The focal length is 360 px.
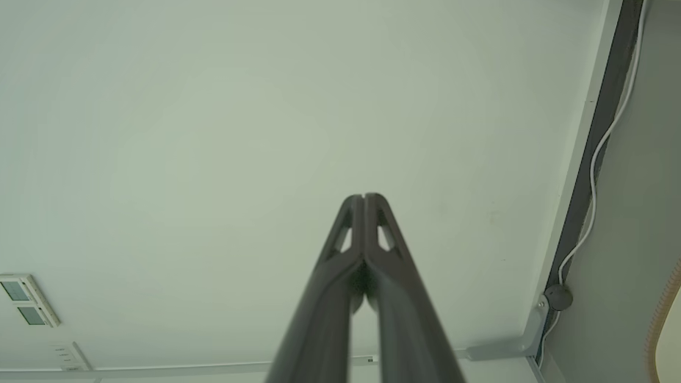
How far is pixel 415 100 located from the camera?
596 mm

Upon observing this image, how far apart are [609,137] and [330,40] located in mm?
504

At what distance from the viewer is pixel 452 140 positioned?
635mm

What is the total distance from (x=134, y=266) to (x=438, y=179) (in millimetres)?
638

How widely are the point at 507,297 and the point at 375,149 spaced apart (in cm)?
49.5

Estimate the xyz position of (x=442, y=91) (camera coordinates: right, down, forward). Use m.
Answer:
(0.170, -0.165, 0.588)

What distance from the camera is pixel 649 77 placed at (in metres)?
0.503

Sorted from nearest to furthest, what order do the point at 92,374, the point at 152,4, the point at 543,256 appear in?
the point at 152,4, the point at 543,256, the point at 92,374

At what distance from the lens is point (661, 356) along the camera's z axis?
39.3 cm

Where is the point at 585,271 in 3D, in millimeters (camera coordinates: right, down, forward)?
(489, 160, 706)

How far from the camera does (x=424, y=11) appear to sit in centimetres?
52.3

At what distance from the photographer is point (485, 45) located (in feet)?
1.803

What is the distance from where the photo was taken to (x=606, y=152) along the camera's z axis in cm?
61.5

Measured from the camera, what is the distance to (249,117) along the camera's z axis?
0.602 meters

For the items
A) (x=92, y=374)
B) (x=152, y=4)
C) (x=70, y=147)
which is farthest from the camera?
(x=92, y=374)

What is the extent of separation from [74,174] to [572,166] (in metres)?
0.899

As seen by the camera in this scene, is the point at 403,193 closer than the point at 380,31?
No

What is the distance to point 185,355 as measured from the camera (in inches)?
35.62

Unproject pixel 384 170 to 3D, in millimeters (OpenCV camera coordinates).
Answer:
(83, -38, 666)

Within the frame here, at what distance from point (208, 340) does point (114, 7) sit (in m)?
0.717

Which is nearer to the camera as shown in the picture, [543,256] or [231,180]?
[231,180]

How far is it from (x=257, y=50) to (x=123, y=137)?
27.7cm

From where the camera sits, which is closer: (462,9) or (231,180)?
(462,9)
